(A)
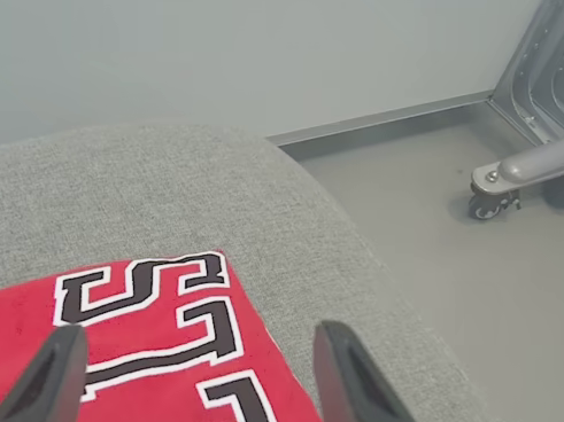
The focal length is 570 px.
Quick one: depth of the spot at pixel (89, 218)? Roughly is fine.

The camera sees the spot at pixel (89, 218) at a depth of 23 centimetres.

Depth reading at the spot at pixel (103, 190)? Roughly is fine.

The distance from the camera to the spot at pixel (103, 190) is 25 centimetres.

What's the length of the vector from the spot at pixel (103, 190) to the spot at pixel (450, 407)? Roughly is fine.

The distance separating the spot at pixel (103, 190) and the spot at pixel (450, 407) is roughly 17 centimetres.

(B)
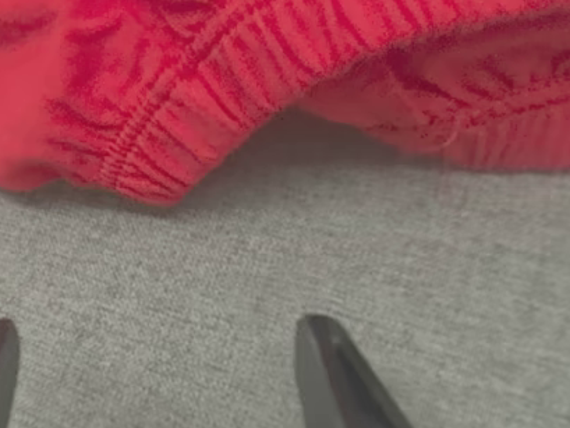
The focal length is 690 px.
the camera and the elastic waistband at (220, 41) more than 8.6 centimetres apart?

Yes.

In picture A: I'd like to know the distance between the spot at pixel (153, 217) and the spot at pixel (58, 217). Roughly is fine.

Straight-line distance, the spot at pixel (153, 217) to the spot at pixel (58, 217): 4 centimetres.

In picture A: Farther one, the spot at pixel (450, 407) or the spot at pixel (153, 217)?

Of the spot at pixel (450, 407) and the spot at pixel (153, 217), the one farther from the camera is the spot at pixel (153, 217).

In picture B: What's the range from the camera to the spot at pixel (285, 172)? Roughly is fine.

The camera sees the spot at pixel (285, 172) at a depth of 14 centimetres.

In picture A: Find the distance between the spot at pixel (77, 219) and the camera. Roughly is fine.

From where the picture was taken, the spot at pixel (77, 219) is about 23 centimetres away.

